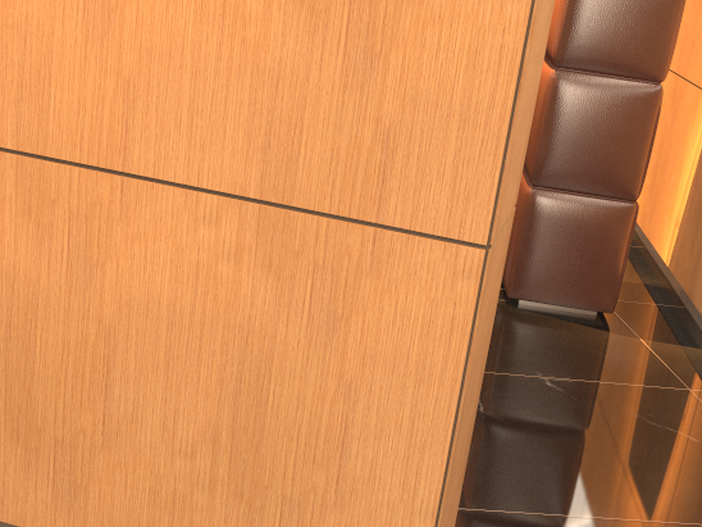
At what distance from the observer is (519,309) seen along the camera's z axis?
4798 millimetres

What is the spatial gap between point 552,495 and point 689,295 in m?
2.03

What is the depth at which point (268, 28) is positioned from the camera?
2.06 m

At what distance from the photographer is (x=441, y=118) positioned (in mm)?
2023

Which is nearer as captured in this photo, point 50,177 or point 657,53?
point 50,177

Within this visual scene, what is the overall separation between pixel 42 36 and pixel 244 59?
1.33 feet

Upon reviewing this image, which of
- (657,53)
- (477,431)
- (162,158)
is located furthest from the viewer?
(657,53)

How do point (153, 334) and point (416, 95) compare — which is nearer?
point (416, 95)

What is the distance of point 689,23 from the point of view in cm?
575

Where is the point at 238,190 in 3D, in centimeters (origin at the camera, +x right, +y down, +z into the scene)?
(-21, -14, 215)

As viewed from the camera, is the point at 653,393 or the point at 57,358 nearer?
the point at 57,358

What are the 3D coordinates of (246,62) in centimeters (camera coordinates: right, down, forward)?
(-19, -37, 209)

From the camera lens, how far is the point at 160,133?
2.16 meters

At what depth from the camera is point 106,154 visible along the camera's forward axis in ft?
7.23

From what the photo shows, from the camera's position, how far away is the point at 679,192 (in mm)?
5410

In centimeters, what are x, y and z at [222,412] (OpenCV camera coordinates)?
(-26, 30, 228)

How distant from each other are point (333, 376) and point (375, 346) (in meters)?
0.11

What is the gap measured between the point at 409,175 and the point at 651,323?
3075mm

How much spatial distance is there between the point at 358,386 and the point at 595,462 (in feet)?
4.94

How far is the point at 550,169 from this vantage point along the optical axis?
464 centimetres

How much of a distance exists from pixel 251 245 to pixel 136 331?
32cm

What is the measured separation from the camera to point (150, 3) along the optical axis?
2.10 meters

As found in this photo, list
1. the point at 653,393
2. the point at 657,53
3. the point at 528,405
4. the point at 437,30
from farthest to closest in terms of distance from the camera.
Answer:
the point at 657,53 > the point at 653,393 > the point at 528,405 > the point at 437,30
